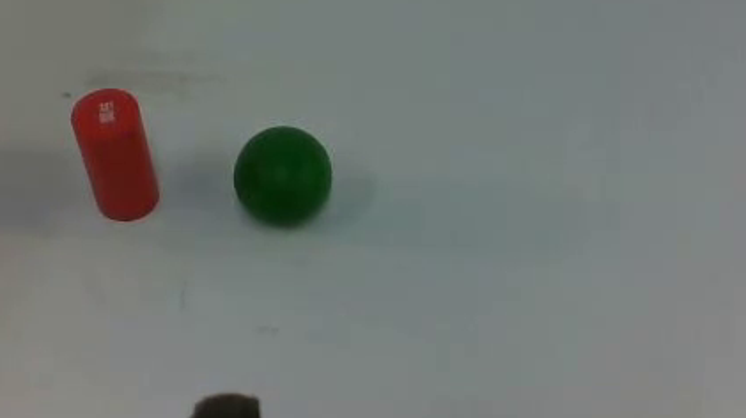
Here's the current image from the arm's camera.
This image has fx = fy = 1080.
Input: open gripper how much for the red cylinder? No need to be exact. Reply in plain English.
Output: The physical width of the red cylinder comes out to 3cm.
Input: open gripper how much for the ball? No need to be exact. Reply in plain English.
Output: The physical width of the ball comes out to 4cm.
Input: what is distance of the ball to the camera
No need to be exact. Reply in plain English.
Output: The image puts the ball at a depth of 46cm.
